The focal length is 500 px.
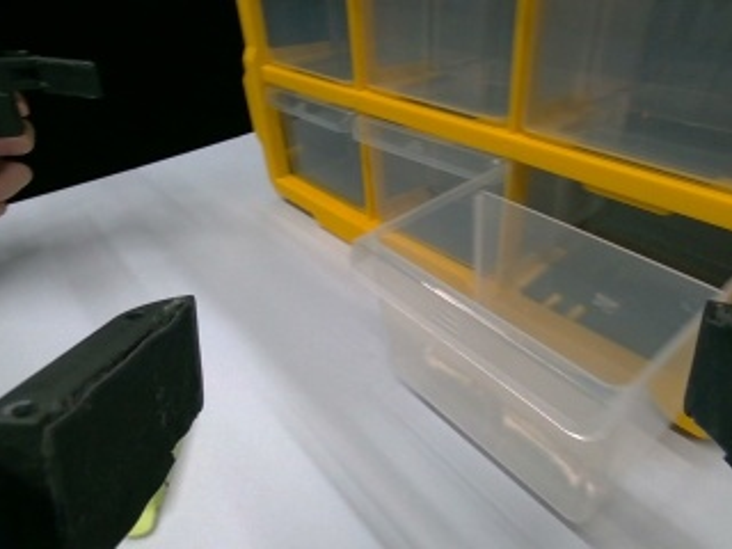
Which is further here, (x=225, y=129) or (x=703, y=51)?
(x=225, y=129)

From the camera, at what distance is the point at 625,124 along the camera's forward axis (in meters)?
0.196

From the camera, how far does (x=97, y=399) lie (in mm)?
64

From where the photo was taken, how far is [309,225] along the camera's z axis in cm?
42.2

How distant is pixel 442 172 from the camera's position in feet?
0.958

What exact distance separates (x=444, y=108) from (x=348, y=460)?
19.0 centimetres

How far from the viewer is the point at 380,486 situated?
22.5cm

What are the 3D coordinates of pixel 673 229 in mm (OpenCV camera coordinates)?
(132, -19, 205)

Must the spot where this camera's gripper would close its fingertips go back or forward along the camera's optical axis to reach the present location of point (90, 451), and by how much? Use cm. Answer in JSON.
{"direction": "back", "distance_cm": 4.8}

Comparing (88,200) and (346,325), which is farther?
(88,200)

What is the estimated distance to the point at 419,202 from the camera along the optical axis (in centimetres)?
32.2

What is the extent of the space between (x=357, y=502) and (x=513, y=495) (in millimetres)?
69

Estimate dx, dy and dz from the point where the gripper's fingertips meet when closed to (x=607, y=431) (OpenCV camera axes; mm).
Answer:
(51, 34, 19)

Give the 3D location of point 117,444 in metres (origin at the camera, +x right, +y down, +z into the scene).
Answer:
(-0.034, 0.023, 0.069)

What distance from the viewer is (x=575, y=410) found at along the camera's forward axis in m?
0.134

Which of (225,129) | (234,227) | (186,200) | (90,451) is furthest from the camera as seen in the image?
(225,129)

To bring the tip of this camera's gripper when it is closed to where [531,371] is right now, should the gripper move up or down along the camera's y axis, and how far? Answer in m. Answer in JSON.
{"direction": "down", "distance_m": 0.020}

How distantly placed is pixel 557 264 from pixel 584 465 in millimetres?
93

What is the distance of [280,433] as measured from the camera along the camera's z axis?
25.5 centimetres

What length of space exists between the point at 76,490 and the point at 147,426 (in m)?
0.015

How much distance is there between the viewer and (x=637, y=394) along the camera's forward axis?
0.133 metres

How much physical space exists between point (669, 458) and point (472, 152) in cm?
17.5

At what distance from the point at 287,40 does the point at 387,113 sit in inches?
4.75

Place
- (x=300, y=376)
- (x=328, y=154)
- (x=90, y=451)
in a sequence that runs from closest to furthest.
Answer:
(x=90, y=451)
(x=300, y=376)
(x=328, y=154)

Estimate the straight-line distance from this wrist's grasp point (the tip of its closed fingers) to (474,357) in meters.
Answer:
0.056

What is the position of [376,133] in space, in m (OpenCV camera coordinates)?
(0.007, -0.088, 0.312)

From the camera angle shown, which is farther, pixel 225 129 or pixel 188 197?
pixel 225 129
